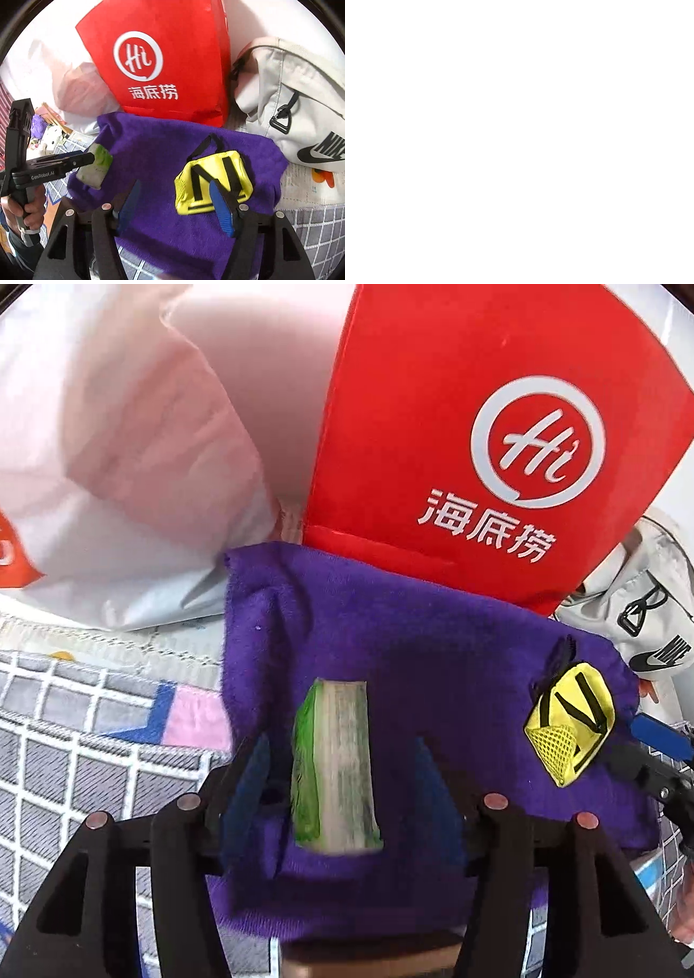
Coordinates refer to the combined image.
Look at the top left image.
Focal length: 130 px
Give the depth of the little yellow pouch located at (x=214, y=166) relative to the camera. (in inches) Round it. 7 inches
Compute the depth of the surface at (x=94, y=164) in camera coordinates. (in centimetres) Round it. 21 centimetres
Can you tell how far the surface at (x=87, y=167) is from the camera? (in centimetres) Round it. 19 centimetres
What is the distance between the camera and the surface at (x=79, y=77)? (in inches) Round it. 8 inches
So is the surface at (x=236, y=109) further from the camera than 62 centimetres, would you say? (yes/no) no
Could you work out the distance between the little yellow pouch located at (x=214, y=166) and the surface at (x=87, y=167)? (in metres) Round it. 0.21 metres
